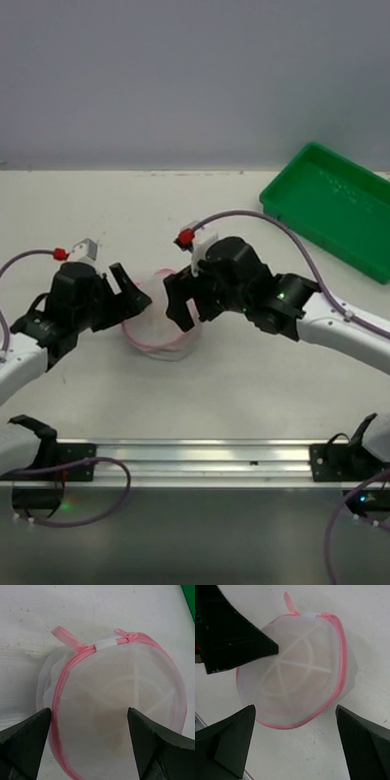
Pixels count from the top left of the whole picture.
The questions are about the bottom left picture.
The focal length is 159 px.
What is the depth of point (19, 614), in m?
0.198
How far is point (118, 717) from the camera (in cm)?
15.3
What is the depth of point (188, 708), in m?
0.485
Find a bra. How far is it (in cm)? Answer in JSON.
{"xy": [110, 721], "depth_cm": 15.0}
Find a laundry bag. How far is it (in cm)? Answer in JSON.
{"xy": [130, 686], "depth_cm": 15.5}
